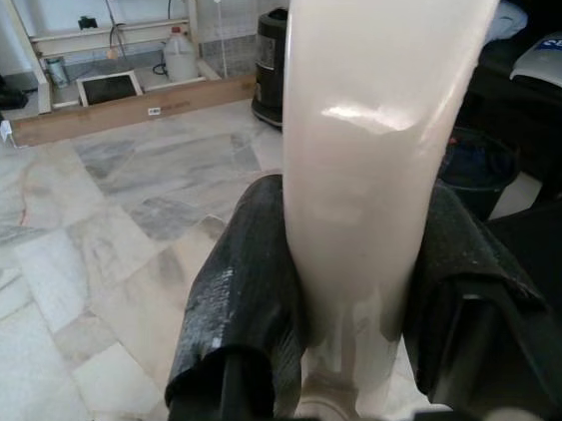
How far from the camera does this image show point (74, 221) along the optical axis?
1.223 m

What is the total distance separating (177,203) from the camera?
1277 millimetres

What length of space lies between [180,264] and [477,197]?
74.6 centimetres

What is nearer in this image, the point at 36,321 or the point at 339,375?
the point at 339,375

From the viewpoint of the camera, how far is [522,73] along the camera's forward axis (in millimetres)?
869

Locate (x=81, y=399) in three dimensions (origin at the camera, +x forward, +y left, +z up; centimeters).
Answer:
(82.8, 39.5, -37.5)

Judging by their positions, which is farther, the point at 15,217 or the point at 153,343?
the point at 15,217

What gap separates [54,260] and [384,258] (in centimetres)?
122.0

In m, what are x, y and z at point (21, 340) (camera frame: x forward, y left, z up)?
(0.927, 0.575, -0.289)

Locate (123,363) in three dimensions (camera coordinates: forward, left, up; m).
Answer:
(0.878, 0.333, -0.324)

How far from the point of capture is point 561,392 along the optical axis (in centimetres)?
7.2

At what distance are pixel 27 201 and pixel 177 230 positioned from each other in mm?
528

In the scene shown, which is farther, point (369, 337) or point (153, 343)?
point (153, 343)

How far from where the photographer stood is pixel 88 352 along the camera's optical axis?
899 millimetres

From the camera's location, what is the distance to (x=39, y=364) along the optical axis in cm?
88.4

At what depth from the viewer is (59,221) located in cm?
122.5

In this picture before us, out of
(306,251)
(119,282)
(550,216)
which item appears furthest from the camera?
(119,282)

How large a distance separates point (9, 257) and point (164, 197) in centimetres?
43.9

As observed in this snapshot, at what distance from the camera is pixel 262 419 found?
0.300ft

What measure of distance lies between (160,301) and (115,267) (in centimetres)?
18.2

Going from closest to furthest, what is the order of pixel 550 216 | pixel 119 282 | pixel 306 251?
pixel 306 251 < pixel 550 216 < pixel 119 282

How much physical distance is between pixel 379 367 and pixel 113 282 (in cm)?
107.1

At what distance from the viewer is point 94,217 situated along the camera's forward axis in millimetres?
1236
